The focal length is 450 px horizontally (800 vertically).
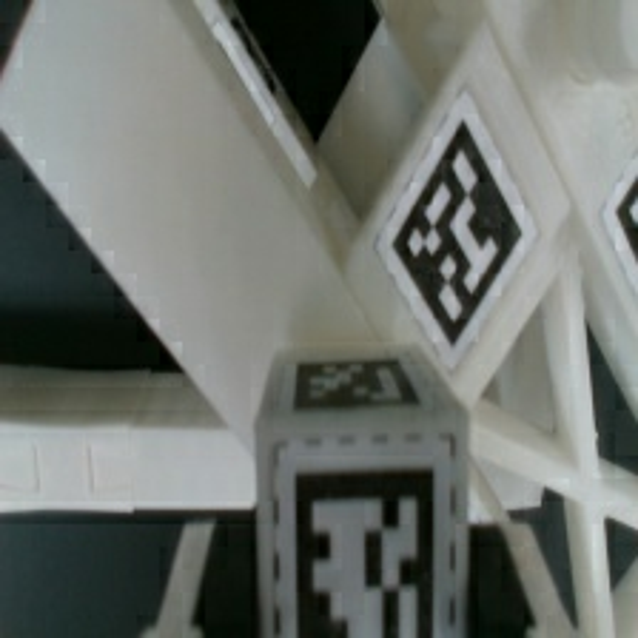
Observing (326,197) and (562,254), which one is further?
(326,197)

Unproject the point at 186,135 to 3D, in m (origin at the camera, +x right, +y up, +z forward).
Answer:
(-0.025, 0.019, 0.083)

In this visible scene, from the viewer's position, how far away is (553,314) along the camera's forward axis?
0.376 feet

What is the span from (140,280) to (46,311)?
13.3 cm

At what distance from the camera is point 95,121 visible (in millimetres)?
81

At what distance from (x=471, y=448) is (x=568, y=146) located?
0.046m

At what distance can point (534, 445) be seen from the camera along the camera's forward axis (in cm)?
11.9

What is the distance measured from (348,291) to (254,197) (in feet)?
0.072

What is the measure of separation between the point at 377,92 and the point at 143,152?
117mm

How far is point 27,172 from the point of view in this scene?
182mm

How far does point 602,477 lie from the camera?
0.122m

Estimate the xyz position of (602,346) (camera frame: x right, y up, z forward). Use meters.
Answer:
(0.080, -0.005, 0.130)

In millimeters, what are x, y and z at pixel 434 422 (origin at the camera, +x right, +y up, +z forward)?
(15, -9, 62)

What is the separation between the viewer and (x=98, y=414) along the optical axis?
178 mm

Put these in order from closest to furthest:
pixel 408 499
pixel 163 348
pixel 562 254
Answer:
pixel 408 499 → pixel 562 254 → pixel 163 348

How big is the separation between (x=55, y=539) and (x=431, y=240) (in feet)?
0.661

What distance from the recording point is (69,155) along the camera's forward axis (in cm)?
8.2

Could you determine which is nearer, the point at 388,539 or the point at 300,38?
the point at 388,539

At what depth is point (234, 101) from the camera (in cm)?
8.5

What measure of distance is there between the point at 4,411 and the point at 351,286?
0.156 m

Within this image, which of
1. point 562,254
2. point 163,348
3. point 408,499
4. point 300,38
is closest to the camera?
point 408,499

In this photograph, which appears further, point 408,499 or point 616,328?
point 616,328

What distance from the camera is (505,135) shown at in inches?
3.56
